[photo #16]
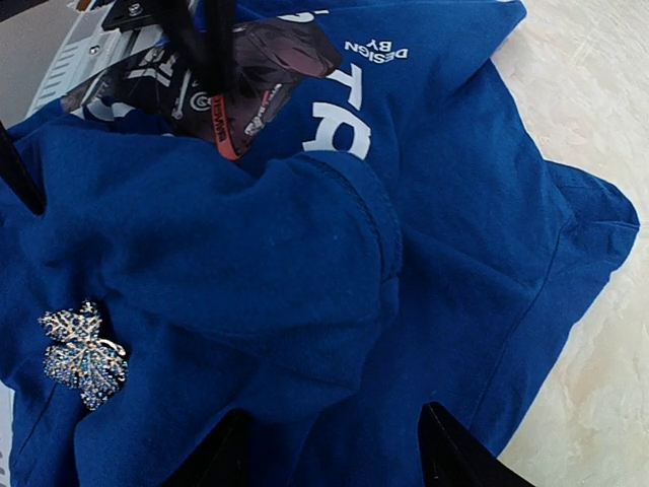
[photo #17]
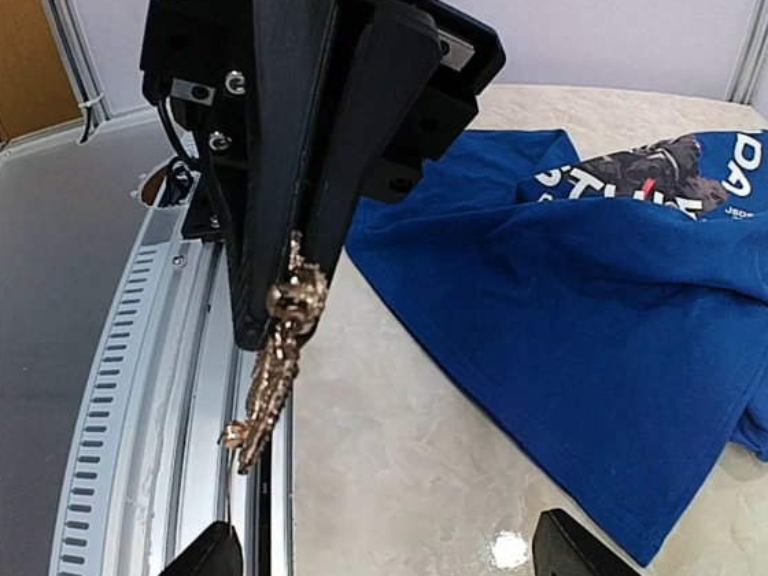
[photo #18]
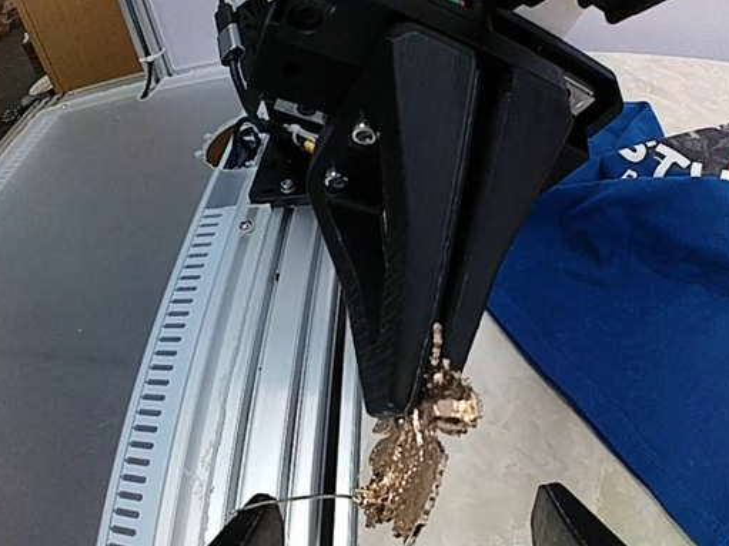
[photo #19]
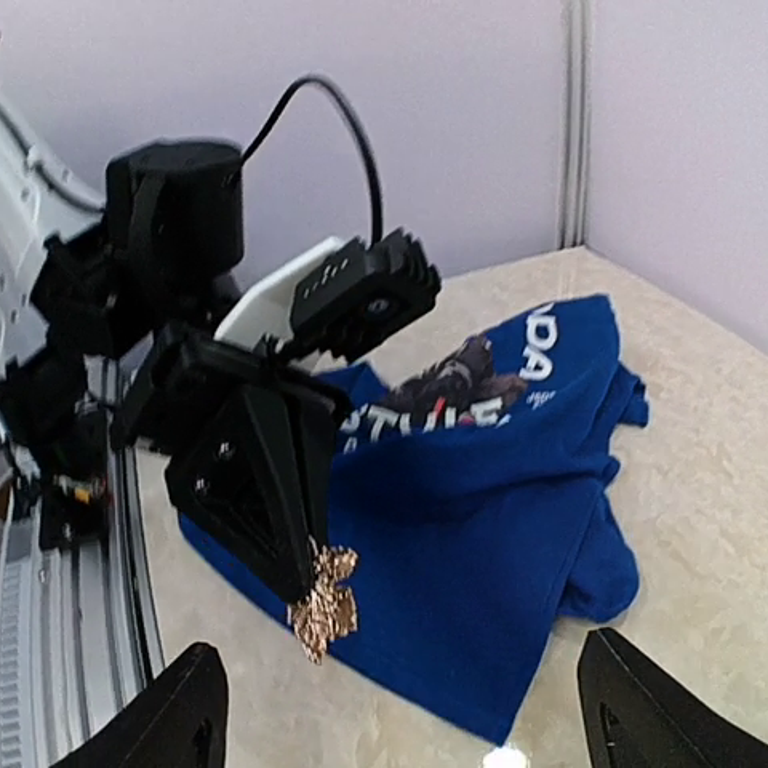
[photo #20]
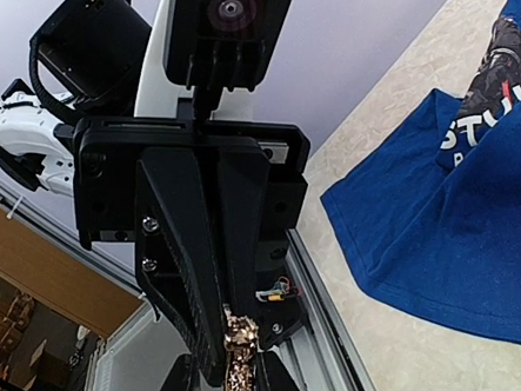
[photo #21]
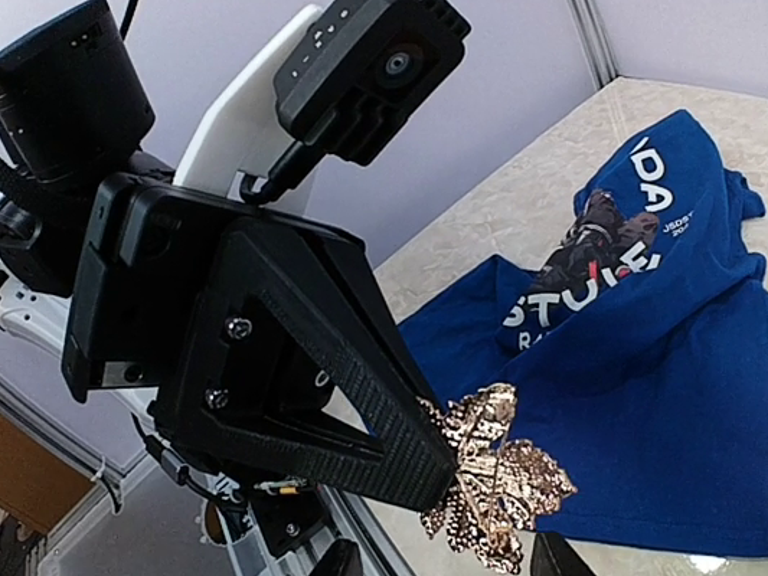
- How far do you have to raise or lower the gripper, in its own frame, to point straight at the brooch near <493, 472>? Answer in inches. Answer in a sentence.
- The brooch near <493, 472> is 0.6 in up.
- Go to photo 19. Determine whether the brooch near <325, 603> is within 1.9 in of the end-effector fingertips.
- nope
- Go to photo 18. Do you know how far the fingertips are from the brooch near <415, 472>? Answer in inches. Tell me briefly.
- roughly 0.8 in
